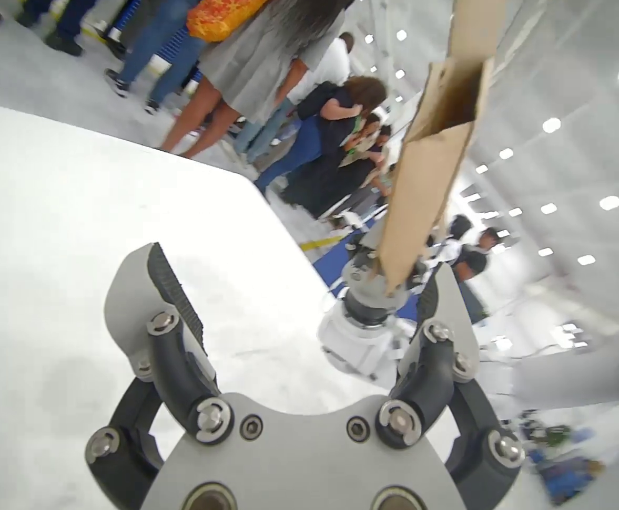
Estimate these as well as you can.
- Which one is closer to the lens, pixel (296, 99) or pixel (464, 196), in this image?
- pixel (296, 99)
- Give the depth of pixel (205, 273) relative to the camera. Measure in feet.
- about 1.2 feet
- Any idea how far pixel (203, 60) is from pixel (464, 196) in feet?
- about 20.8 feet
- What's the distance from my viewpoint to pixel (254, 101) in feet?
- about 4.6 feet
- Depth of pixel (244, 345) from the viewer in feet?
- about 1.2 feet
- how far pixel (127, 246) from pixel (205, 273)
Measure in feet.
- about 0.4 feet
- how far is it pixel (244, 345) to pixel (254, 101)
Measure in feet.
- about 4.8 feet
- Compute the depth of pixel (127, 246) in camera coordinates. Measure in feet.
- about 1.0 feet
